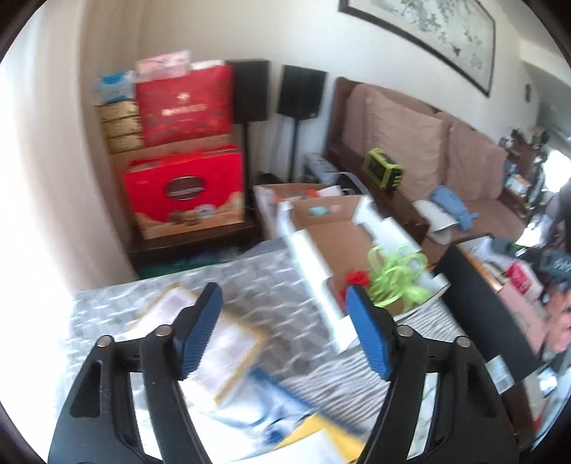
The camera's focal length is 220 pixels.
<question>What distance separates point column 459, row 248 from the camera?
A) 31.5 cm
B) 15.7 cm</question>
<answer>A</answer>
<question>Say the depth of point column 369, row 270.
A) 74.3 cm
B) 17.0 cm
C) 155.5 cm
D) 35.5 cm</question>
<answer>D</answer>
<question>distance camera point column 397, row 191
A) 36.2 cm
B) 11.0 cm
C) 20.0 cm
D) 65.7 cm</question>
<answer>D</answer>
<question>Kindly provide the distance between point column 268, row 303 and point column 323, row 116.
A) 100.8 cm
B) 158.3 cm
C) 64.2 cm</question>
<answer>A</answer>
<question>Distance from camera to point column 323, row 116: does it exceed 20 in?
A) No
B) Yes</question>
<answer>B</answer>
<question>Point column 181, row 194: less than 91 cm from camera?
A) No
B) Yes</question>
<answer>B</answer>
